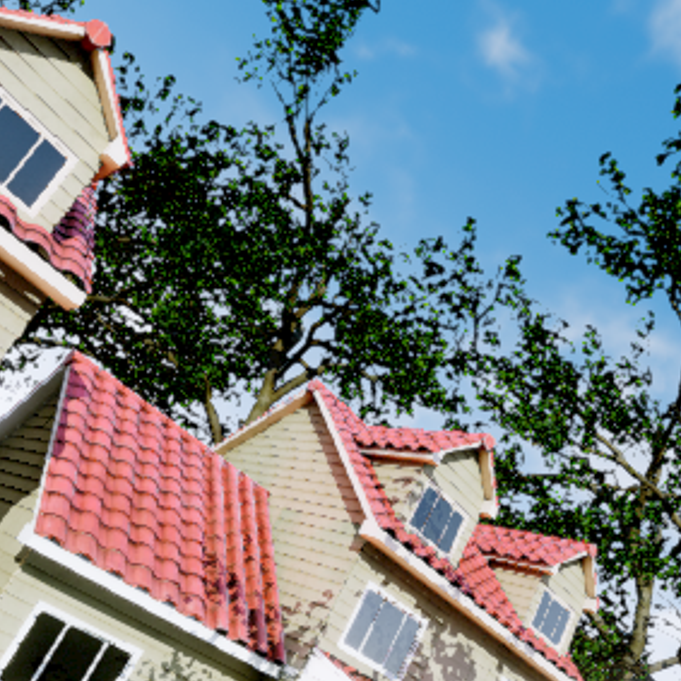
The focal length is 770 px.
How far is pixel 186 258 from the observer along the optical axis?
2407 cm

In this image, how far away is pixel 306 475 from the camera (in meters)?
17.0

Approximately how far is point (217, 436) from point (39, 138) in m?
21.3

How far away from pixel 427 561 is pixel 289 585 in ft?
9.32

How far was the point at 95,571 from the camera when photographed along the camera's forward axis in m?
11.5

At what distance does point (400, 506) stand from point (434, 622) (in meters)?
2.70

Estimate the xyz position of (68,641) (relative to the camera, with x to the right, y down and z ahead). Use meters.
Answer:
(-4.24, 4.77, 11.65)

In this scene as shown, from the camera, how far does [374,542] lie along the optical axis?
14.2 m

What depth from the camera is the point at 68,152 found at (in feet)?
37.2

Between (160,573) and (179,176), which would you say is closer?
(160,573)

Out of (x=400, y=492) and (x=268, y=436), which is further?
(x=268, y=436)

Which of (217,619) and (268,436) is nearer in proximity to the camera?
(217,619)

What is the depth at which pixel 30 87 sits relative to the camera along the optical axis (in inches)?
436

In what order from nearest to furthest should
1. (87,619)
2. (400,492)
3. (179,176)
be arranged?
(87,619)
(400,492)
(179,176)

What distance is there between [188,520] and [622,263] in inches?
487

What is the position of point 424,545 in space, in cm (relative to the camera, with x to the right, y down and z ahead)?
(173, 427, 1521)

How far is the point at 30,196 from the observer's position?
1102 cm

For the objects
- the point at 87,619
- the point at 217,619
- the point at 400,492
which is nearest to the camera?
the point at 87,619

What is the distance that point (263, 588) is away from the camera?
14.8 m

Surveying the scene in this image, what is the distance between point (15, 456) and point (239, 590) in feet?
16.2

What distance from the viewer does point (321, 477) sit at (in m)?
16.6

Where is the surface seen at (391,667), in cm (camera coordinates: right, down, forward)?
(101, 663, 1457)

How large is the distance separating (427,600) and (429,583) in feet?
1.82
